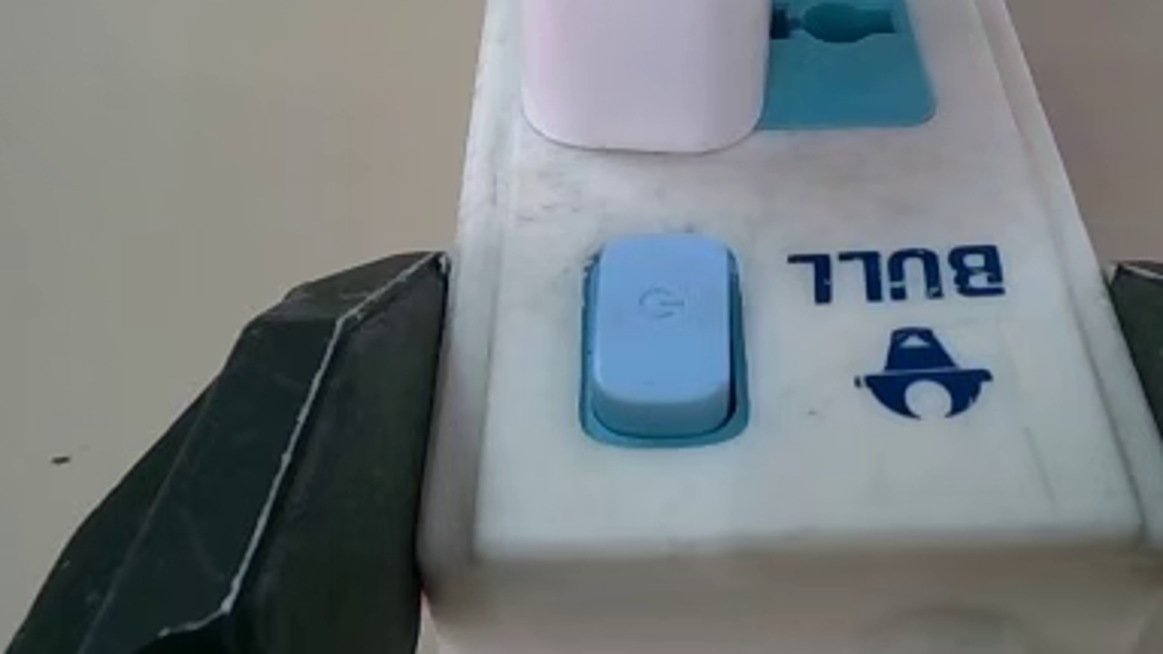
[INFO] sensor-to-power strip distance: 86 mm
[INFO] the blue switch - width: 12 mm
[INFO] the power strip at pixel <940, 485>–the blue switch at pixel <658, 373> distance: 22 mm
